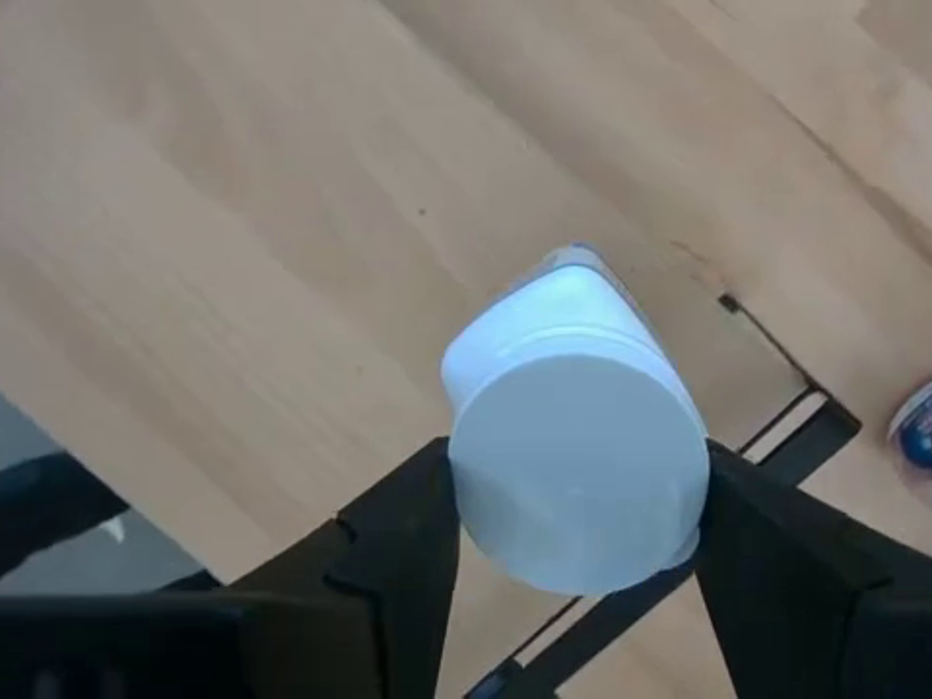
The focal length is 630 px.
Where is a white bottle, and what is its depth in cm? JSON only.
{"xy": [575, 443], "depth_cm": 9.2}
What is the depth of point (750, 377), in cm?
18.4
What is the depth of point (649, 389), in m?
0.09
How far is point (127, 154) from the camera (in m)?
0.20
